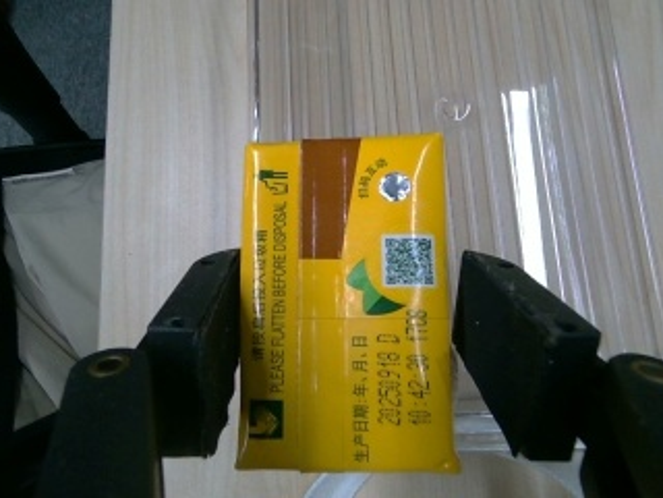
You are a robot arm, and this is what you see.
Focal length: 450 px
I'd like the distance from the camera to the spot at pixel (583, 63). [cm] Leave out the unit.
21.6
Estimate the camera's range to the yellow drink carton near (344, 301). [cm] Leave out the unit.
8.3
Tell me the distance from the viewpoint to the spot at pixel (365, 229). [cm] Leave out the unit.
8.5
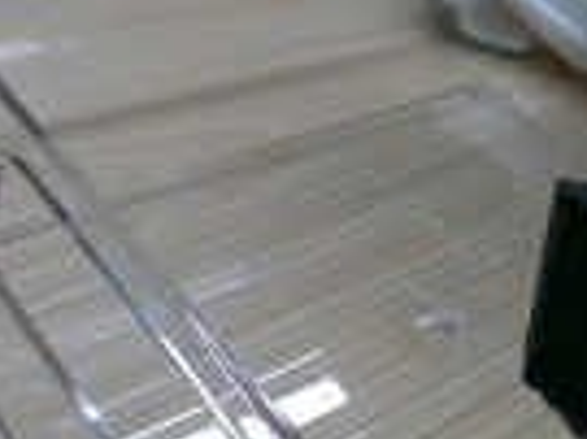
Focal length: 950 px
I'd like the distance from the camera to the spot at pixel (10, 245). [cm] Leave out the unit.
24.5
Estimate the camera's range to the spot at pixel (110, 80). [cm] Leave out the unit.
31.5
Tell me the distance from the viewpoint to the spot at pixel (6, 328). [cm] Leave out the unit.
22.5
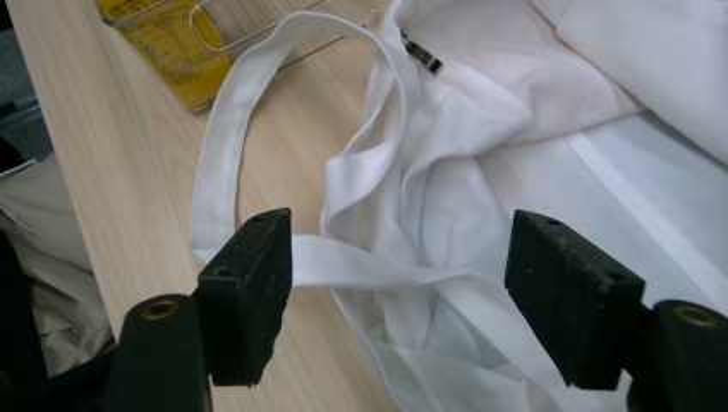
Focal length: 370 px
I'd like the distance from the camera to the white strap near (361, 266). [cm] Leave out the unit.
15.7
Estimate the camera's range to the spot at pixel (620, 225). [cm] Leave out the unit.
19.8
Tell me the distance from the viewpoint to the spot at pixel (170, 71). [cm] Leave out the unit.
21.2
